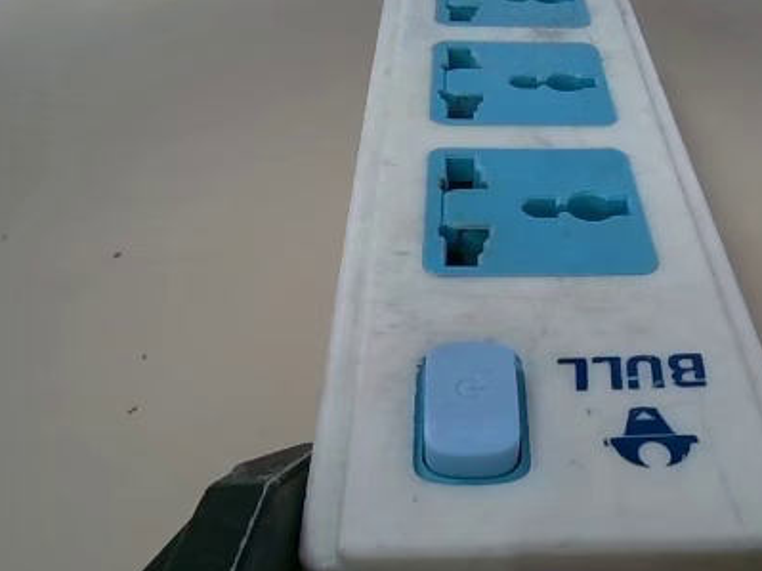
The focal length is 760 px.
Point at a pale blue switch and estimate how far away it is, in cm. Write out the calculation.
Location: (466, 413)
Edge pixels: (423, 410), (520, 410)
Apparent span = 520 - 423 = 97 px
Real span: about 1.0 cm
Distance from the camera = focal length * real span / apparent span = 760 * 1.0 / 97 = 7.8 cm
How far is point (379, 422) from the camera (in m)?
0.083
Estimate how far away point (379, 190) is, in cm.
11.3
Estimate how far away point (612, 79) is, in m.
0.136
